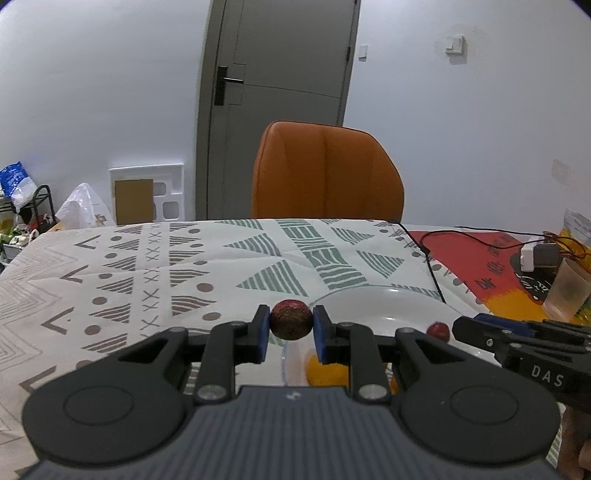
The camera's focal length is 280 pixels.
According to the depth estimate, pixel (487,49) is 608mm from the camera.
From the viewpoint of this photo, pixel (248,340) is 98mm away.
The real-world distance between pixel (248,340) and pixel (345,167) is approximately 758mm.
